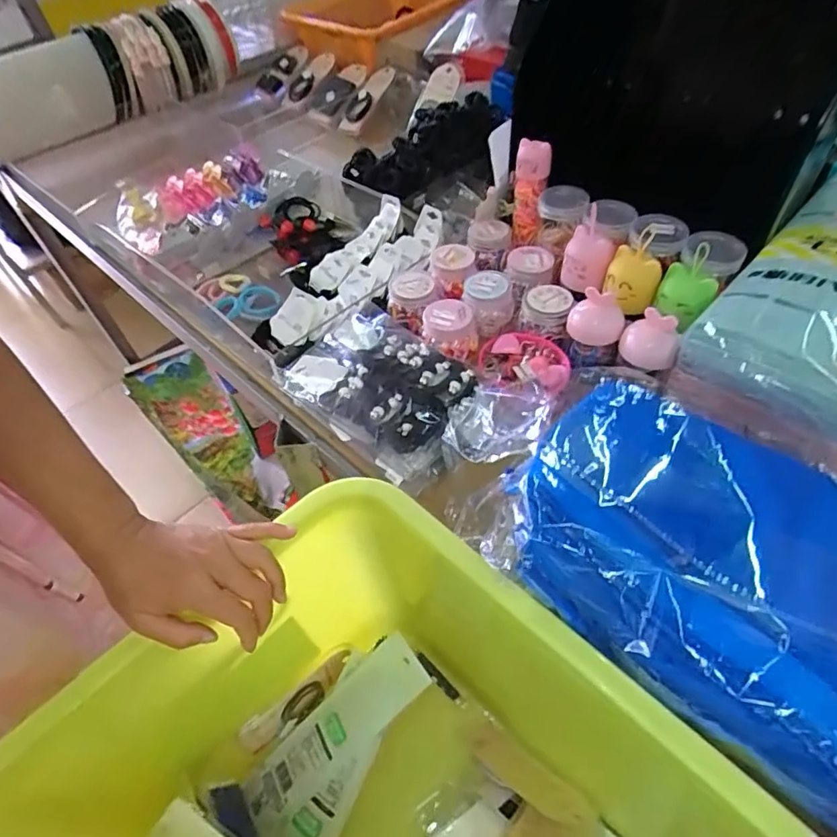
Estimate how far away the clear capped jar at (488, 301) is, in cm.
58.7
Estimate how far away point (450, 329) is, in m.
0.532
